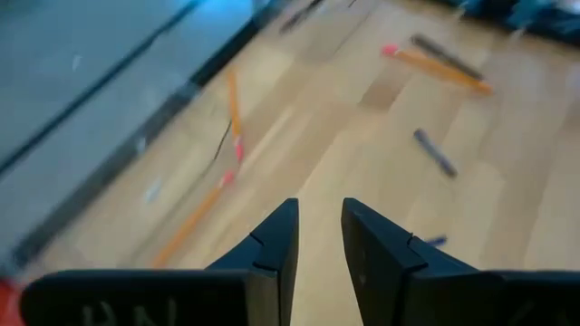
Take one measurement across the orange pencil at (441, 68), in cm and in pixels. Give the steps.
Real size: about 19.3 cm
Edges: (385, 46), (492, 89)
Size in the image = sqrt((492 - 385)^2 + (89 - 46)^2) = 115 px
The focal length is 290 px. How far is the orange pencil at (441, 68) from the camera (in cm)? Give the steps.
Distance = focal length * real size / size in the image = 290 * 19.3 / 115 = 48.7 cm
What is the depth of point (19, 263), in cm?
37.1
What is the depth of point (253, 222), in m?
0.393
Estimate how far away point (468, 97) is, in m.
0.477
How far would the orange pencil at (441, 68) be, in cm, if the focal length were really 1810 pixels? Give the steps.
Distance = focal length * real size / size in the image = 1810 * 19.3 / 115 = 303.8 cm
